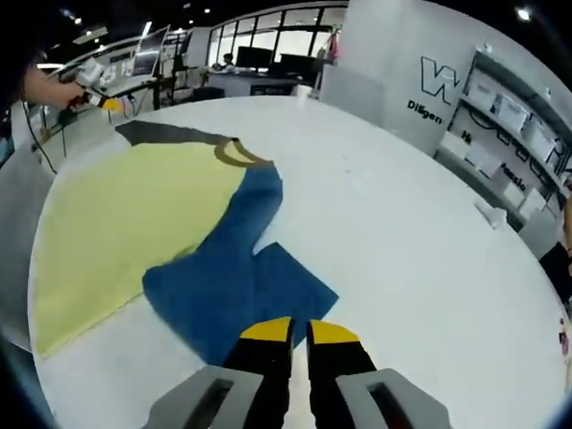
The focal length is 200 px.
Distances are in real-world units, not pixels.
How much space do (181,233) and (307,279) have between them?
0.144 m

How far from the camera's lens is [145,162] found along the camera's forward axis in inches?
11.98

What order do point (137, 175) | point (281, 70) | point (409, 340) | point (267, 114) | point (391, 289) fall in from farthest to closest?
point (281, 70)
point (267, 114)
point (137, 175)
point (391, 289)
point (409, 340)

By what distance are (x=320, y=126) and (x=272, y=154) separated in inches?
11.53

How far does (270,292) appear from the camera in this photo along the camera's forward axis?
171mm

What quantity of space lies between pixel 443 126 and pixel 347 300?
2.436 meters

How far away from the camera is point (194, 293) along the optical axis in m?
0.149

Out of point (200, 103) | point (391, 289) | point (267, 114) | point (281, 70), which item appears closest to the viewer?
point (391, 289)

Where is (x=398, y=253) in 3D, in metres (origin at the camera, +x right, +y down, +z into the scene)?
(0.147, 0.050, 0.235)

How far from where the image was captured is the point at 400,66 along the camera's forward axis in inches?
65.25

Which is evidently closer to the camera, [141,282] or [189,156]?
[141,282]

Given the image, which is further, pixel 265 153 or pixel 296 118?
pixel 296 118

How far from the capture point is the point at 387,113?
6.767 feet

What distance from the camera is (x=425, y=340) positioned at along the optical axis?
0.145 metres

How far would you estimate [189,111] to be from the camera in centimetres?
57.0

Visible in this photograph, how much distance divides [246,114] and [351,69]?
7.352ft

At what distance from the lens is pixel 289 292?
0.174 meters

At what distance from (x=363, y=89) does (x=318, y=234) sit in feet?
3.973

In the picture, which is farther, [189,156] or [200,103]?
[200,103]

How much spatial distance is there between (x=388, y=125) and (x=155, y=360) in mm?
2731

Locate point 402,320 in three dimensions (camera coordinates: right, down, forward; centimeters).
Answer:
(11.9, 10.8, 16.3)

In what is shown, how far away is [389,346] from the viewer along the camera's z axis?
142 millimetres

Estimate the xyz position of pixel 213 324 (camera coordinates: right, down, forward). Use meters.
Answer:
(-0.059, 0.087, 0.139)
